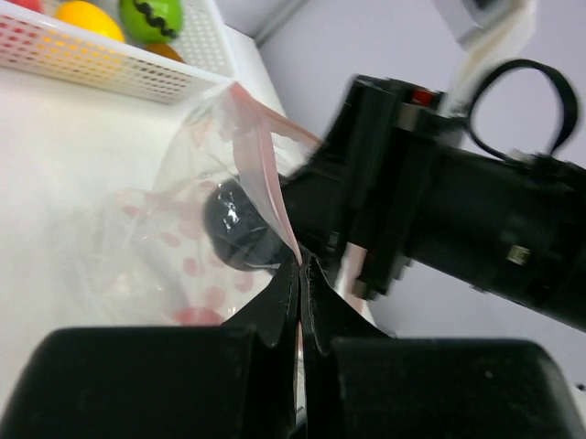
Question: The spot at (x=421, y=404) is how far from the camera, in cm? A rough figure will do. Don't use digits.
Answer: three centimetres

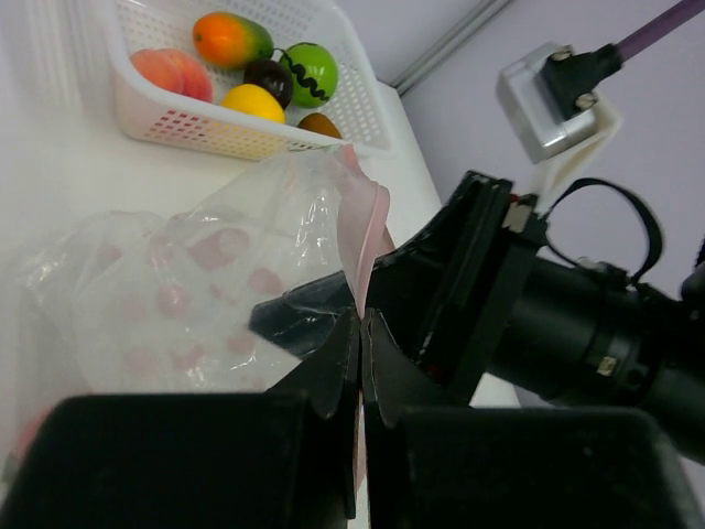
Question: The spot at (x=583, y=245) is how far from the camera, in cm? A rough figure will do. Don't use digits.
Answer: sixty-eight centimetres

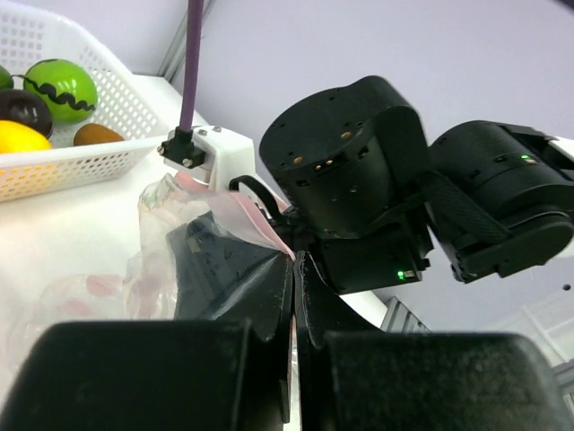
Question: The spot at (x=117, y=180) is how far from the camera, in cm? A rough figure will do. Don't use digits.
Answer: forty-nine centimetres

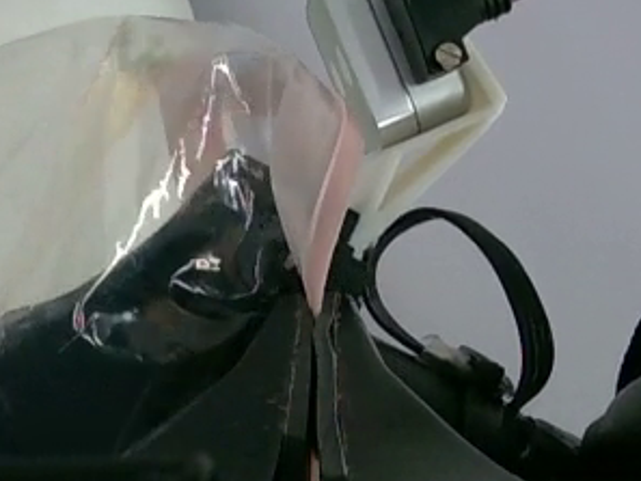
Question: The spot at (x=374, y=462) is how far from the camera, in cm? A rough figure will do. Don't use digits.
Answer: eight centimetres

